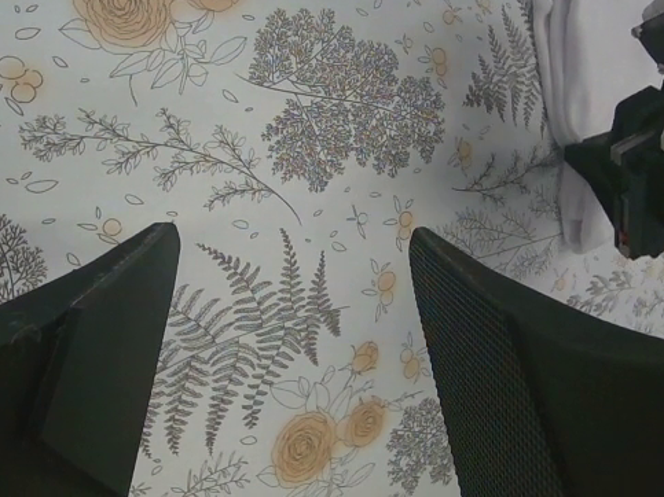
Input: Suppose you drive the end effector forward by 50 cm. Would you still come up short of the white cloth at (x=587, y=10)?
[A] Yes
[B] No
Output: B
Input: how much do we shift the wrist sideways to center the fingers on the white cloth at (x=587, y=10)
[A] right 20.9 cm
[B] left 20.9 cm
Output: A
